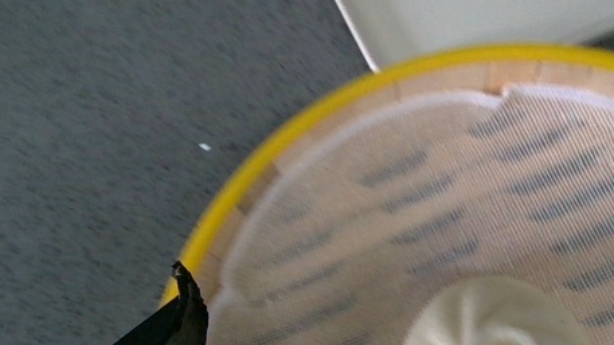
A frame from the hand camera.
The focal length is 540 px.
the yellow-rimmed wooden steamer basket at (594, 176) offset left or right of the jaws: right 7 cm
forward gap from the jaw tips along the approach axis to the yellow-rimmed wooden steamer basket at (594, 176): 10 cm
